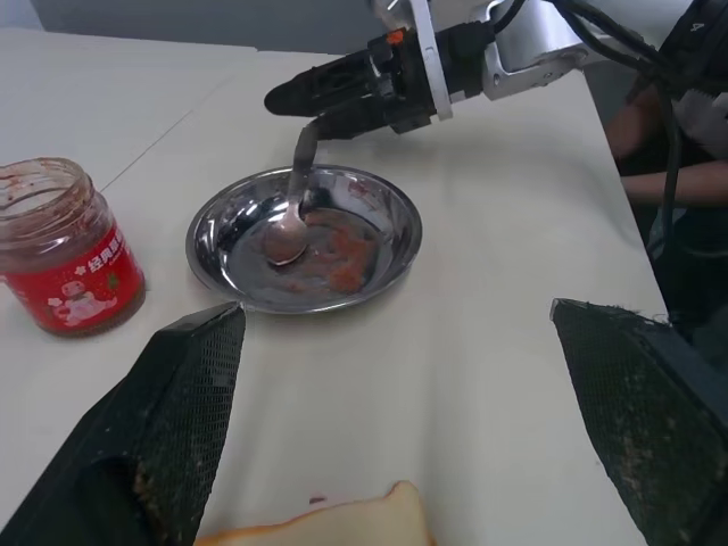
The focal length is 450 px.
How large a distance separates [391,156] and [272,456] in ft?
0.844

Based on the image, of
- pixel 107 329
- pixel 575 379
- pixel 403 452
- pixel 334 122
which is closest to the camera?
pixel 575 379

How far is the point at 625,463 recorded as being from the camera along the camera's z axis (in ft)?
0.244

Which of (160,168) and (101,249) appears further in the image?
(160,168)

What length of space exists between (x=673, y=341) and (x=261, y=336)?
201mm

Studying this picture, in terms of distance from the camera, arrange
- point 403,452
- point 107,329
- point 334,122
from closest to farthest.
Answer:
point 403,452 < point 107,329 < point 334,122

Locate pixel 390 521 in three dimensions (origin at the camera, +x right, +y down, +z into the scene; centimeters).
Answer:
(1.0, 9.1, 16.5)

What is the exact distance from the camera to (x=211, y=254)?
0.875 ft

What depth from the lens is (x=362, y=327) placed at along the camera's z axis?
24.5 cm

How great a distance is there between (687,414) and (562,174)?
1.089ft

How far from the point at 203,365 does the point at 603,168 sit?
0.379 m

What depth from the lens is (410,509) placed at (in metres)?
0.168

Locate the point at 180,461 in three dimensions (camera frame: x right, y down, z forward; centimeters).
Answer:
(-2.7, 2.8, 6.6)

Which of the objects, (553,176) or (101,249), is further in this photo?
(553,176)

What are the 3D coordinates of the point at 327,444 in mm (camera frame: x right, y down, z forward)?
(-16, 74, 197)

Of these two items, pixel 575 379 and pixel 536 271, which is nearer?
pixel 575 379

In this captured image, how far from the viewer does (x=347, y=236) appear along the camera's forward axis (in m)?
0.296

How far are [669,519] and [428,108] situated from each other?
0.905 feet

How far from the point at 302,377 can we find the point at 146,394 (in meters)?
0.163

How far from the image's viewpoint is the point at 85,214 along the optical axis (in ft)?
0.689

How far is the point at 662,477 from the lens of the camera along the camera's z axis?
65mm

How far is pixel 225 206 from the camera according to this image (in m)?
0.291

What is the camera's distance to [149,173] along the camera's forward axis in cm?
35.6
